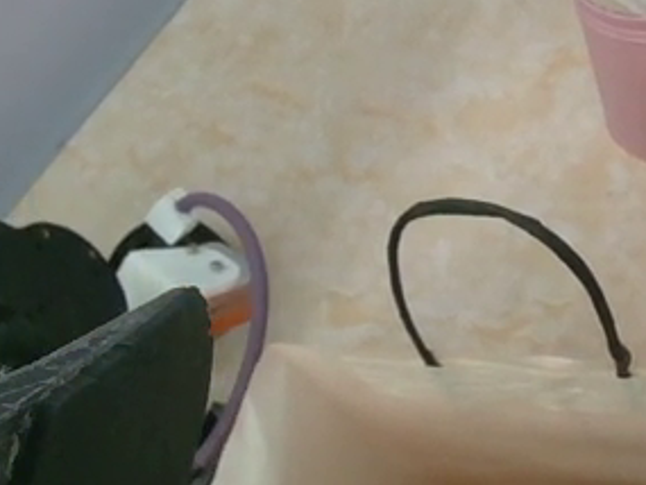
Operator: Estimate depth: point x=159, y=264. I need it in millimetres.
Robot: 460
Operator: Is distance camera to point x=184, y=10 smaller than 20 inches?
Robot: no
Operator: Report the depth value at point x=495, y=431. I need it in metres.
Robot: 0.43
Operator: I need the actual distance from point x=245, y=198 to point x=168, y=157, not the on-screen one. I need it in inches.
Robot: 4
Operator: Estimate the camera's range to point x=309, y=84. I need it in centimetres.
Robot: 82
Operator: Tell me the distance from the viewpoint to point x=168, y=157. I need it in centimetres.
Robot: 84
